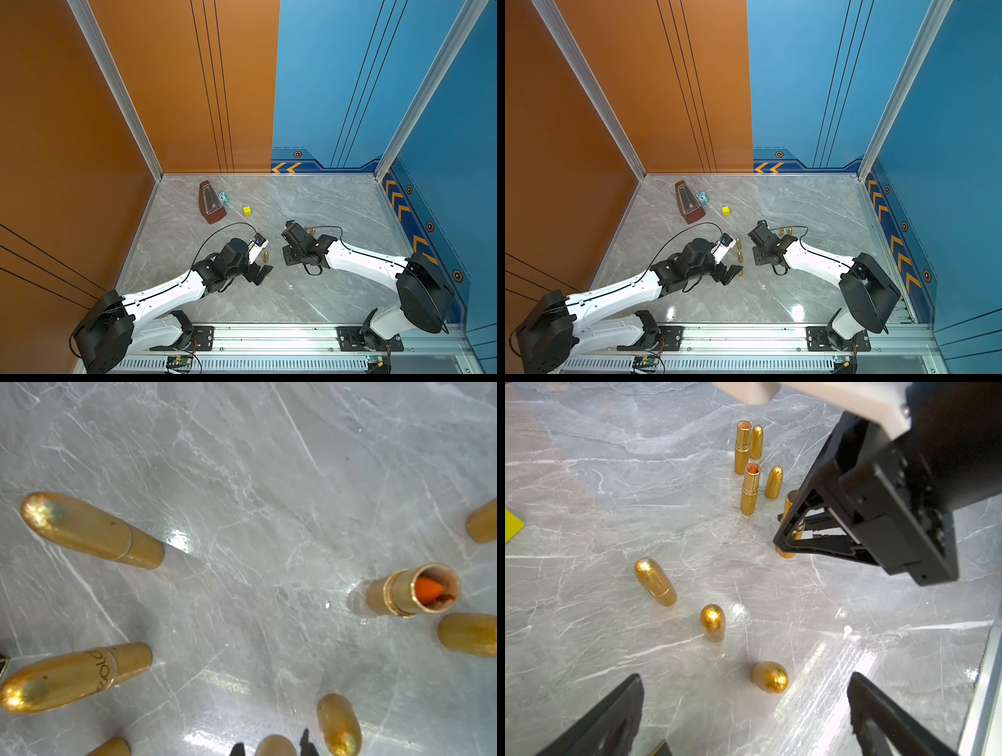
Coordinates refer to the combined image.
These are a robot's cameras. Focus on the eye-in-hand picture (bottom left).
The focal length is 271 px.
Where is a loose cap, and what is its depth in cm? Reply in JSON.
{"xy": [340, 727], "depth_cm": 12.0}
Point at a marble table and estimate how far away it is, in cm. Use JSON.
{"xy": [272, 492], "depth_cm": 15.8}
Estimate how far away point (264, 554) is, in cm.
15.8
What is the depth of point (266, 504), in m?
0.158
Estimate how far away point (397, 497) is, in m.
0.152
